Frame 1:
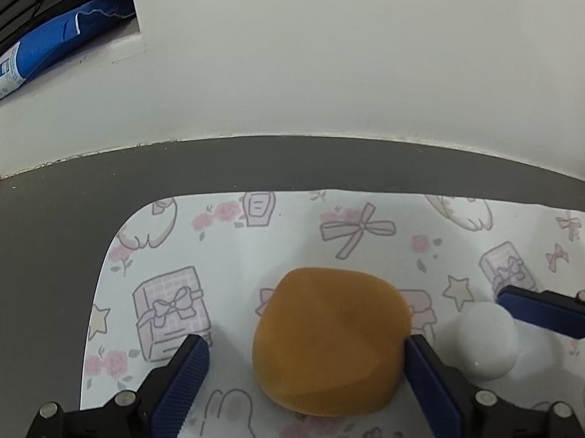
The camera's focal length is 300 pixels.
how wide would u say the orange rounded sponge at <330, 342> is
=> around 59 mm
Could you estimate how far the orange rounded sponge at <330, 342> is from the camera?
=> around 105 mm
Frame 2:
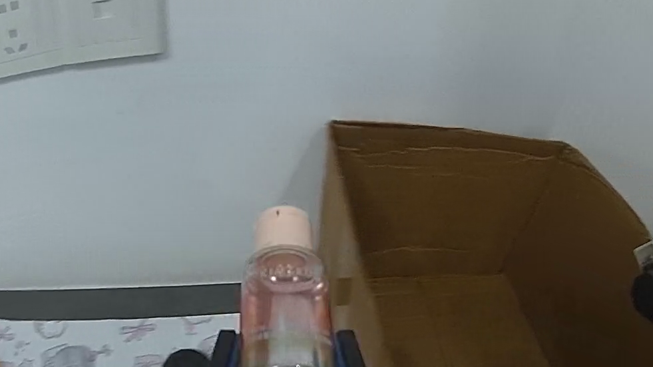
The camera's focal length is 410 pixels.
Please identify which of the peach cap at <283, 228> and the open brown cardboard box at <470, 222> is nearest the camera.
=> the peach cap
